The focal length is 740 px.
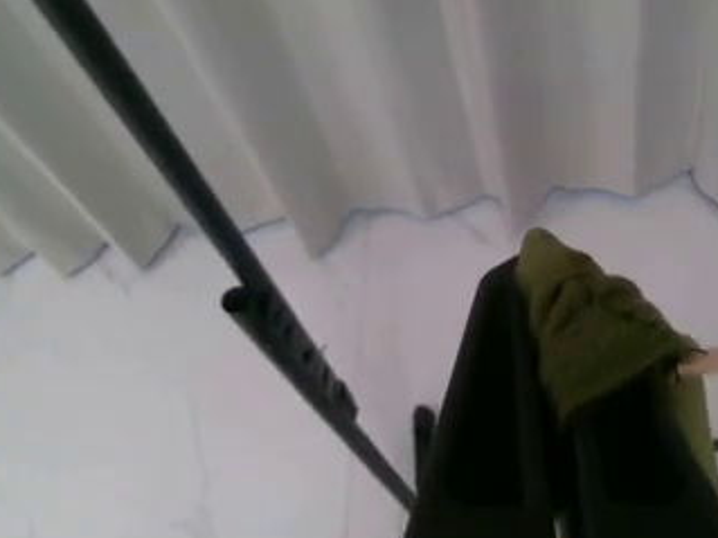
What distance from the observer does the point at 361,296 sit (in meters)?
1.454

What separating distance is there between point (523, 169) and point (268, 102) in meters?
0.466

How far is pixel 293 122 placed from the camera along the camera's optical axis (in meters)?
1.302

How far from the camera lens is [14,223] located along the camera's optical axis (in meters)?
1.540

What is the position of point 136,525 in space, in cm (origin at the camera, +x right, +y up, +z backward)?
(-38.1, -45.1, -133.1)

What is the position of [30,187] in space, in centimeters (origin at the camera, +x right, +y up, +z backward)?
(-61.0, 15.2, -149.6)

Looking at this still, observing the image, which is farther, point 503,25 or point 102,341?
point 102,341

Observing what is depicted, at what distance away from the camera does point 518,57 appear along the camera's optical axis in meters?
1.154

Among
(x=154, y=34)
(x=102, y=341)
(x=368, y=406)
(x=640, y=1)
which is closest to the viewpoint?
(x=640, y=1)

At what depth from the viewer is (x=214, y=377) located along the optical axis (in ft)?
4.750

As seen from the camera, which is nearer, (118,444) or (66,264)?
(118,444)

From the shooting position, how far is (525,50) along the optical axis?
114.9 cm

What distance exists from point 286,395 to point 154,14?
67.6cm

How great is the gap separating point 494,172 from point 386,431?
510 mm

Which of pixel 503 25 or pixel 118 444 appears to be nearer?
pixel 503 25

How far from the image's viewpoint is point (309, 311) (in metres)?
1.460

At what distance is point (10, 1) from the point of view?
1173 mm

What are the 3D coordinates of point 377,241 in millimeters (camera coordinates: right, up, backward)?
(47, 55, -1512)

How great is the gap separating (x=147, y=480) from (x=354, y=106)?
76.6 cm

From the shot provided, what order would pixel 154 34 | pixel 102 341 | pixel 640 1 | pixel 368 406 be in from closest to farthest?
pixel 640 1
pixel 154 34
pixel 368 406
pixel 102 341

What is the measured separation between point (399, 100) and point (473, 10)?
235 mm

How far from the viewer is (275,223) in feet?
5.244

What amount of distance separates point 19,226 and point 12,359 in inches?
10.84
